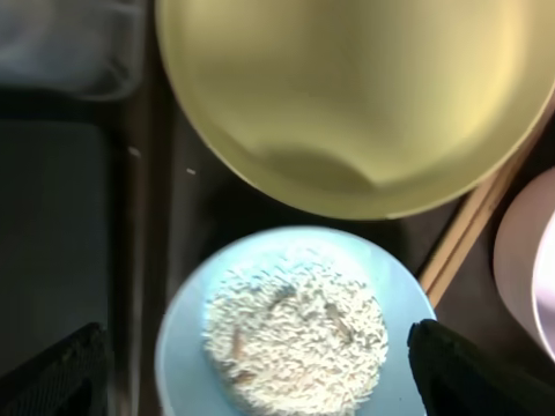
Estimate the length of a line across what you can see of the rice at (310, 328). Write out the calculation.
Physical span ~ 9.2 cm
Edges: (205, 328), (384, 328)
Apparent span = 384 - 205 = 179 px
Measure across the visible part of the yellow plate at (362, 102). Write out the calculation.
Physical span ~ 16.6 cm
Edges: (184, 109), (541, 109)
Apparent span = 541 - 184 = 357 px
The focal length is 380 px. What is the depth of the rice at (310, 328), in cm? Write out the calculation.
Distance from the camera = focal length * physical span / apparent span = 380 * 9.2 / 179 = 19.5 cm
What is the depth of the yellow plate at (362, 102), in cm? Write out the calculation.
Distance from the camera = focal length * physical span / apparent span = 380 * 16.6 / 357 = 17.7 cm
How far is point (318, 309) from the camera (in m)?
0.193
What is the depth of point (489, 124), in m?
0.183
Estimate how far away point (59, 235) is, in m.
0.195
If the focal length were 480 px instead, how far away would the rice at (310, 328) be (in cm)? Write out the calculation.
Distance from the camera = focal length * physical span / apparent span = 480 * 9.2 / 179 = 24.7 cm
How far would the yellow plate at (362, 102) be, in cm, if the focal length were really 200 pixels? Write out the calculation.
Distance from the camera = focal length * physical span / apparent span = 200 * 16.6 / 357 = 9.3 cm
